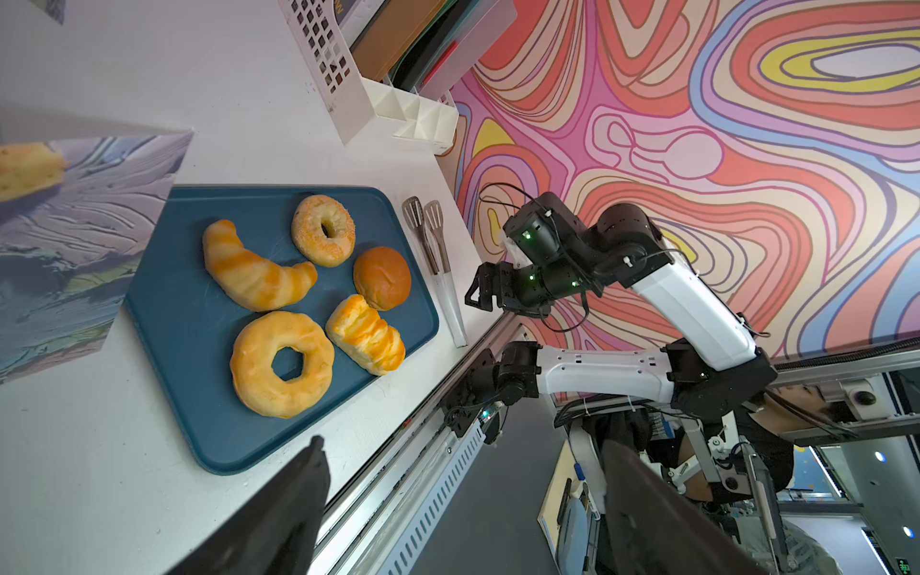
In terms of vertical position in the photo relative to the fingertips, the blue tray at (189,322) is further up.
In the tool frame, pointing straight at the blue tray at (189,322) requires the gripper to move down.
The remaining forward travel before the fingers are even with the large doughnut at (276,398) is 6.8 inches.
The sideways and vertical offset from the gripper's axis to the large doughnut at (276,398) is 7.2 inches left and 5.9 inches down.
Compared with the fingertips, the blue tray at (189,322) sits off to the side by 10.2 inches left.
